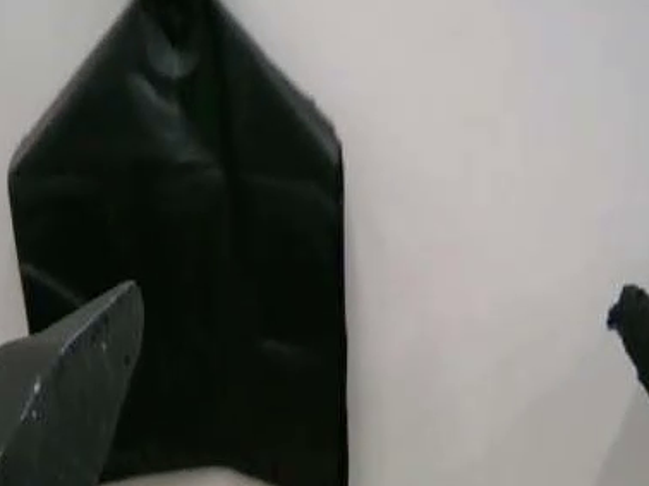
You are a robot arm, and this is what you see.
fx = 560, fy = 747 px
Prompt: Please determine how far apart the point at (533, 47) and the point at (129, 454) are. (in inches) Number only.
Response: 18.9

Prompt: How much distance separates the camera from the point at (127, 182) (inches)? Number only.
Response: 19.7

Prompt: What's the range from the camera to the point at (438, 158) (inches)? Number only.
Response: 20.5

